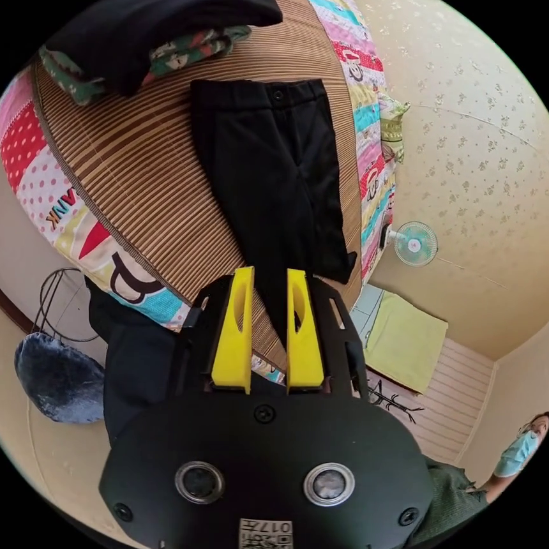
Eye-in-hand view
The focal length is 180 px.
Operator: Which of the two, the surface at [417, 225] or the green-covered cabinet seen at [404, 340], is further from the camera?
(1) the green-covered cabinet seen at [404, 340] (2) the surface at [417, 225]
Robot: (1) the green-covered cabinet seen at [404, 340]
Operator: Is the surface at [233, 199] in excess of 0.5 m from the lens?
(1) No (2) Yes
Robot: (1) No
